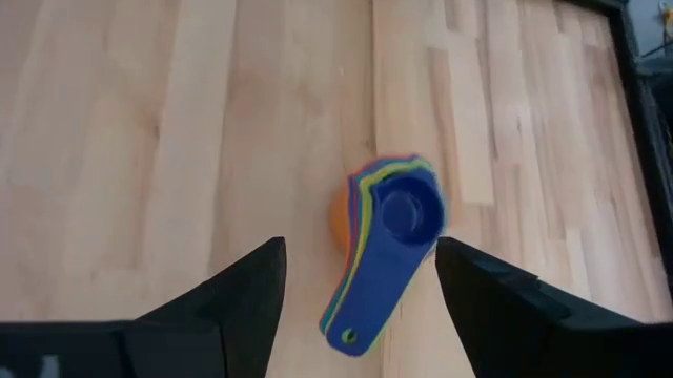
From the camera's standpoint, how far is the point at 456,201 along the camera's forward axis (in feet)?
1.113

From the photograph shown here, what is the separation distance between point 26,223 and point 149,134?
96 millimetres

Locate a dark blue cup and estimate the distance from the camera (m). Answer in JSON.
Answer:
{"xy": [404, 209], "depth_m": 0.245}

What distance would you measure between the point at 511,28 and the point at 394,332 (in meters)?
0.398

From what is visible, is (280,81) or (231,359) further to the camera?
(280,81)

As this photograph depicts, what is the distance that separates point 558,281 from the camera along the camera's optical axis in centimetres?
35.8

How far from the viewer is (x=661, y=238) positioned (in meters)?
0.422

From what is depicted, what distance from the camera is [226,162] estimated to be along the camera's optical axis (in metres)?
0.274

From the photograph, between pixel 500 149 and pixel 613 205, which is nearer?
pixel 500 149

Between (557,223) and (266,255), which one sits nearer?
(266,255)

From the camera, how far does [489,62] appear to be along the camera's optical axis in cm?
40.3

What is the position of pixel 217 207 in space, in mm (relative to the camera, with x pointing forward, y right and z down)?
(263, -89, 13)

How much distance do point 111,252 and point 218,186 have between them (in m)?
0.084

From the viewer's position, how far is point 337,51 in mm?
334

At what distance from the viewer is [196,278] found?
9.72 inches

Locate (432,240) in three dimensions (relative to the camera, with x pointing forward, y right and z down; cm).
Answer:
(23.4, 6.8, 3.5)

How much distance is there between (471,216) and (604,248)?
188 millimetres

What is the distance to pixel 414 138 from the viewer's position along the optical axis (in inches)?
13.41
